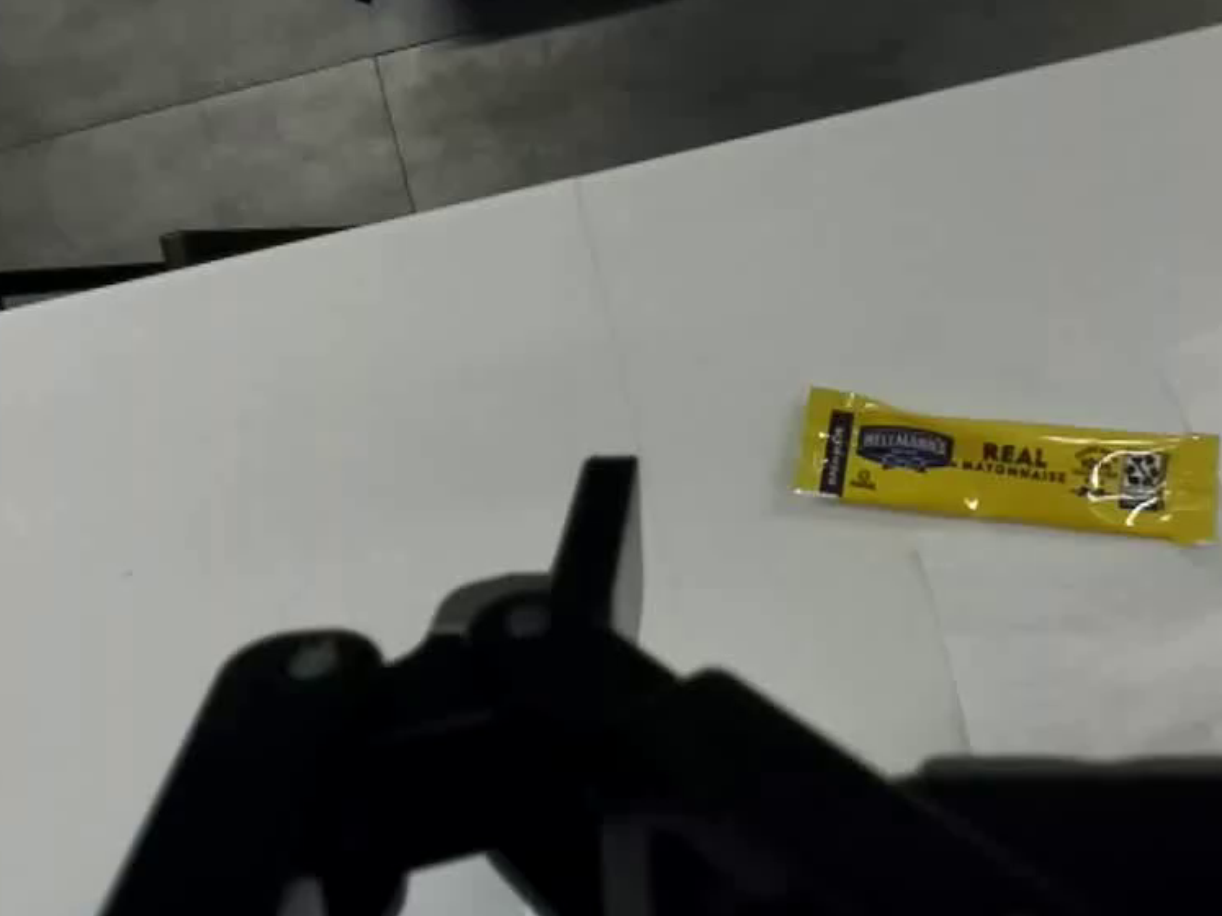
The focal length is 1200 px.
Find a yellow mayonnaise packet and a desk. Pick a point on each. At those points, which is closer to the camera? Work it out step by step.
Yellow mayonnaise packet: pixel (1010, 468), depth ~ 31.3 cm
Desk: pixel (177, 571), depth ~ 34.7 cm
Depths: 31.3 < 34.7
Closer: yellow mayonnaise packet
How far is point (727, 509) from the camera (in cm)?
32.8
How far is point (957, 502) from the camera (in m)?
0.315
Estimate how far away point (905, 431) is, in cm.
31.5
